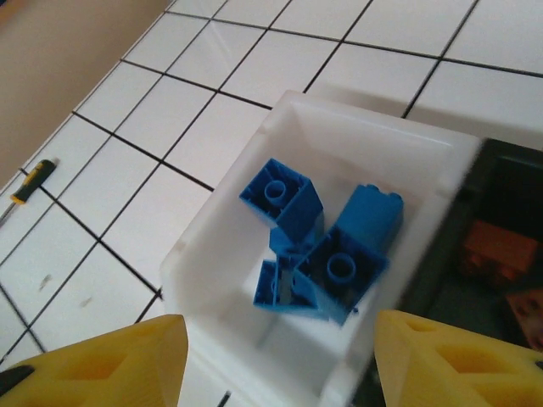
Determine the left-right offset of the blue brick at (282, 195) from the fingertips. Reply in plain English.
Answer: Relative to the jaws, the side-to-side position of the blue brick at (282, 195) is 4 millimetres right.
How far to go forward till I'm level with the blue brick at (282, 195)? Reply in plain English.
Answer: In the pointing direction, the distance still to close between the jaws and the blue brick at (282, 195) is 108 millimetres.
How much more forward travel do the fingers need to be level with the white tray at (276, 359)? Reply in plain English.
Answer: The forward distance from the fingertips along the gripper's pointing direction to the white tray is 87 millimetres.
